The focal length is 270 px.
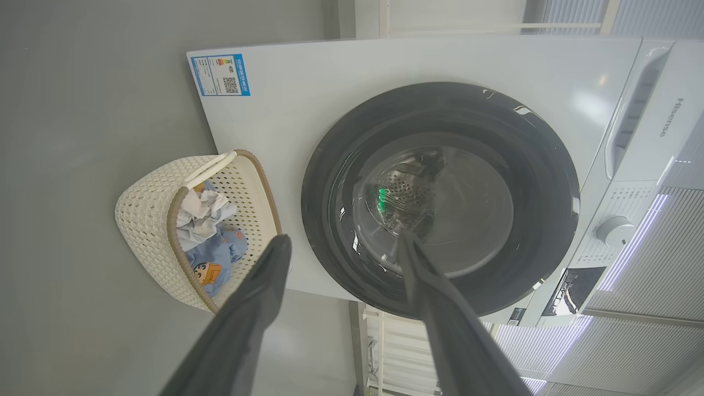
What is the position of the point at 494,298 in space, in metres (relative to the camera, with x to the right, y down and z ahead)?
(0.275, 0.205, 0.518)

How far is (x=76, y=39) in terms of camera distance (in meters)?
0.328

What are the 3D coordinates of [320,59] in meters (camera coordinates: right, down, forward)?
(-0.047, -0.205, 0.417)

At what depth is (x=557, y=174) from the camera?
1.293 ft

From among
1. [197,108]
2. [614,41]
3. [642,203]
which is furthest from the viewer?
[197,108]

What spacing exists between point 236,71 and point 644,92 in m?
0.604

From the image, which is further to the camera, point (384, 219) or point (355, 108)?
point (384, 219)

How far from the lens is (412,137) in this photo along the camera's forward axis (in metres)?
0.445

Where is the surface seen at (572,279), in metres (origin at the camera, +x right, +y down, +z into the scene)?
(0.433, 0.171, 0.518)

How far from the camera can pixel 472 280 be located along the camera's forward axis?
53.2cm

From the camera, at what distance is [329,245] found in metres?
0.554

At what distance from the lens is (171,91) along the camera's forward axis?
18.66 inches

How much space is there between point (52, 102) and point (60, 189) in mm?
108

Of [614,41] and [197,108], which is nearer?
[614,41]

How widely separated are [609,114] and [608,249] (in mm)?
257

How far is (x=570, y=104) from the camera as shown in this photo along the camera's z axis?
1.205ft

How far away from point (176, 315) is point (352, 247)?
368mm

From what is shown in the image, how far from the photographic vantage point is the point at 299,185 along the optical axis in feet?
1.810

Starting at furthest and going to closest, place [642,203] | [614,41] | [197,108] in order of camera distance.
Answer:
[197,108], [642,203], [614,41]

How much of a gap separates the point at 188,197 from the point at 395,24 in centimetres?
84.3

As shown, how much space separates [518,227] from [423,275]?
47.3cm

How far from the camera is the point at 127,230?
39.2 cm

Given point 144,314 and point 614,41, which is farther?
point 144,314
